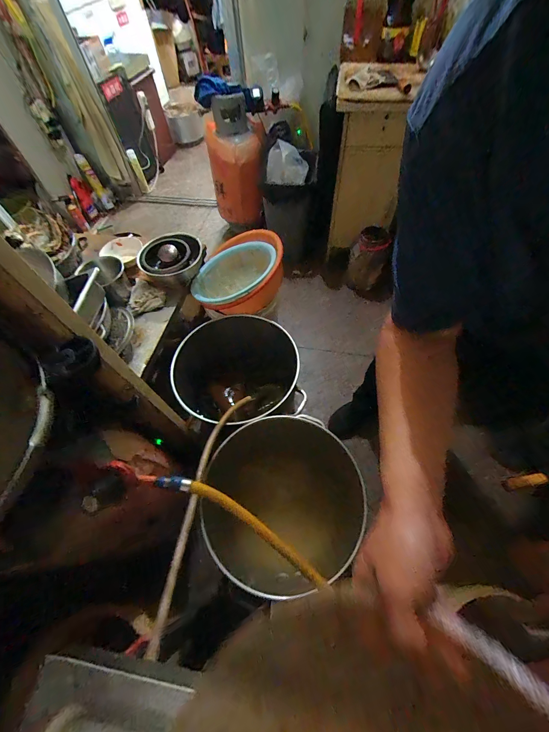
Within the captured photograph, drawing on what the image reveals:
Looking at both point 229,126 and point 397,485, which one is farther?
point 229,126

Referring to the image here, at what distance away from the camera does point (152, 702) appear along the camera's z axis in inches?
12.08

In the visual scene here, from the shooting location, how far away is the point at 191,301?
1.238 metres

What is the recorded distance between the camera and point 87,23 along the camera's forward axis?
165.6 cm

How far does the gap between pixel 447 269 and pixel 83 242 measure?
134.0cm

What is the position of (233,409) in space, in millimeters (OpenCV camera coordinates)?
(-125, 132, 879)

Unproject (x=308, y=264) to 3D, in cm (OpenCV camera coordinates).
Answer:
(21.7, -64.7, 182.4)

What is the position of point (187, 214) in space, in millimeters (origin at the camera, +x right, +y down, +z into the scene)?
(-643, -1120, 2118)

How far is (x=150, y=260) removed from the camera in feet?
3.433

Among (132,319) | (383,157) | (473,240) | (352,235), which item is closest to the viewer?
(473,240)

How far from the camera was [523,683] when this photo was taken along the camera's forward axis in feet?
0.563

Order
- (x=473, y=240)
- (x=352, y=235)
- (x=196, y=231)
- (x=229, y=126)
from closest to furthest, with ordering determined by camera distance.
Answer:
(x=473, y=240) → (x=229, y=126) → (x=352, y=235) → (x=196, y=231)

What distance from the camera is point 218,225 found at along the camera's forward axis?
2070mm

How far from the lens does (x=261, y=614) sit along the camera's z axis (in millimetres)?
258

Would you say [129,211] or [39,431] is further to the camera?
[129,211]

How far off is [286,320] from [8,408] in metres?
1.365

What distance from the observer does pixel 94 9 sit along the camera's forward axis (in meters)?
1.707

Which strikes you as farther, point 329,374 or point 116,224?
point 116,224

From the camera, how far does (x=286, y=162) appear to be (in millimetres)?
1497

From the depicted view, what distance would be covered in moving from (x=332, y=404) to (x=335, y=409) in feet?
0.101

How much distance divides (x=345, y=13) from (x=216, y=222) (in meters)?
1.224

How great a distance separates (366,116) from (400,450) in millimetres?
1381

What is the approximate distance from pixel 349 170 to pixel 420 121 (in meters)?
1.404
